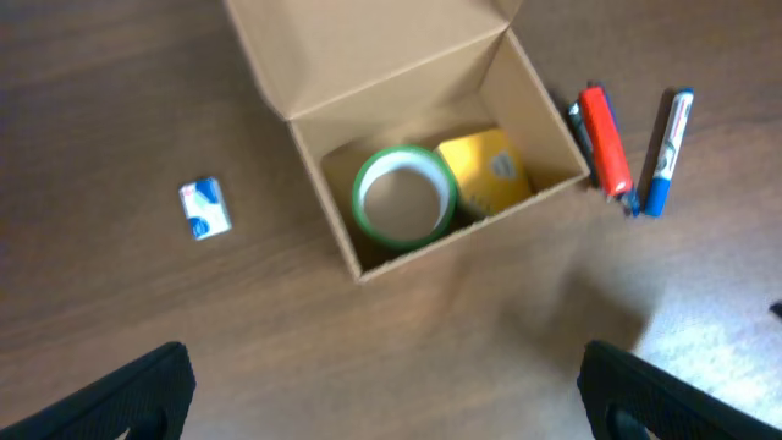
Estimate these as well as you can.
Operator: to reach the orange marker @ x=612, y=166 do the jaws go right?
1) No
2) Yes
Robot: 2
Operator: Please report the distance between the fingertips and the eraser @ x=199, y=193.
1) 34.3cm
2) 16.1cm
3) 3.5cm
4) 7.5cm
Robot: 1
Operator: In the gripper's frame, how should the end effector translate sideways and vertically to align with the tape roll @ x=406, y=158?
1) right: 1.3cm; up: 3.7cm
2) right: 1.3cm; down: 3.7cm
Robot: 2
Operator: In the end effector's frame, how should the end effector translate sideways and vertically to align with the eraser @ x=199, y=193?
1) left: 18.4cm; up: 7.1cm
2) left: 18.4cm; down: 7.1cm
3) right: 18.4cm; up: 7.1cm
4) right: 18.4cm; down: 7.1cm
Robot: 2
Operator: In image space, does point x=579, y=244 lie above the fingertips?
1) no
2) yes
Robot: 2
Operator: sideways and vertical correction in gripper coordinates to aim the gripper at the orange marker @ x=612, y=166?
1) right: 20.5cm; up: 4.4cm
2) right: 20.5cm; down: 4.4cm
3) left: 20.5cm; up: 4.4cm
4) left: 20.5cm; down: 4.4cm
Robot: 2
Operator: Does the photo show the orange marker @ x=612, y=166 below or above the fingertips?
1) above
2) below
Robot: 1
